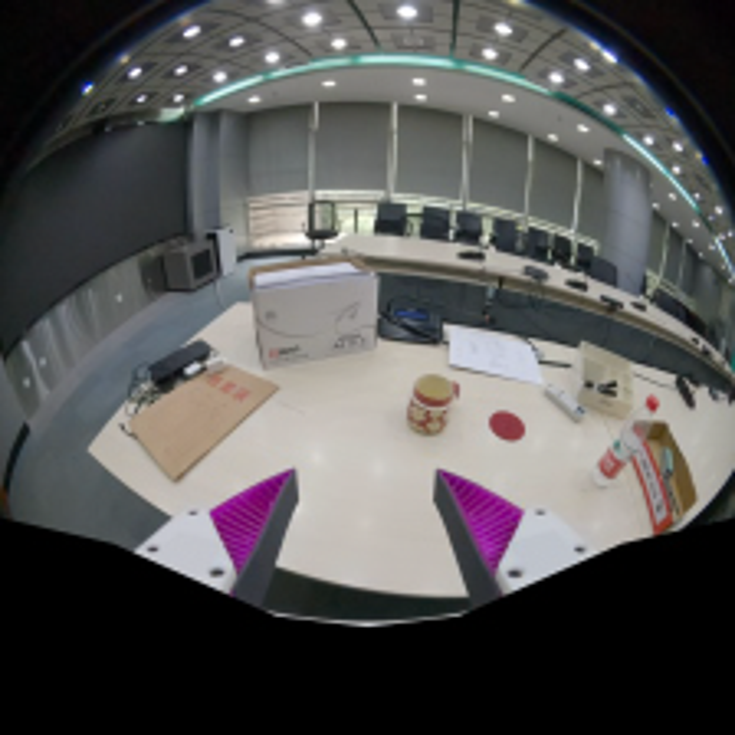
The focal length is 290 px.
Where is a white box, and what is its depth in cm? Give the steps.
Pixel: (323, 313)
Edges: (254, 317), (375, 306)
Apparent size = sqrt((375 - 254)^2 + (317 - 306)^2) = 121 px
Physical size: about 30.2 cm
Depth = focal length * physical size / apparent size = 290 * 30.2 / 121 = 72.4 cm
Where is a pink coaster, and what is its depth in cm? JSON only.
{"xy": [503, 424], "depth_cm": 58.0}
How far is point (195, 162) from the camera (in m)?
2.741
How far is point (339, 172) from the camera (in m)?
4.106
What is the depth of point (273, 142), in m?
3.675
